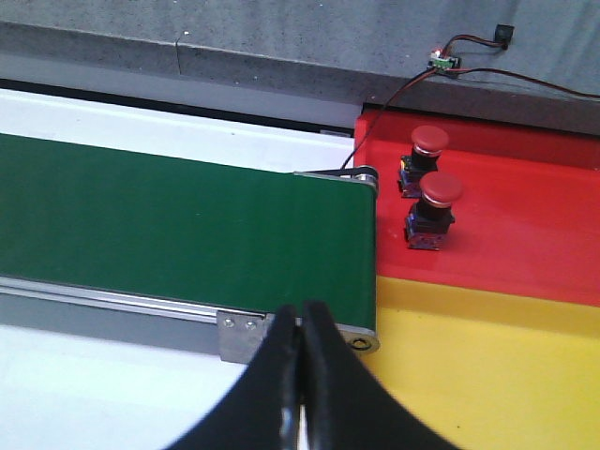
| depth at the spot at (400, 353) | 0.380m |
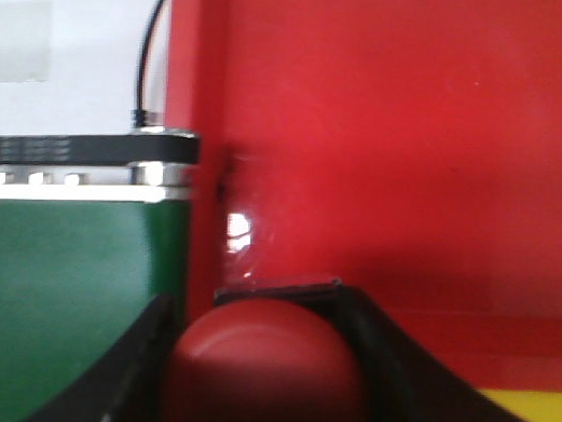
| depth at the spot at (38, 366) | 0.186m |
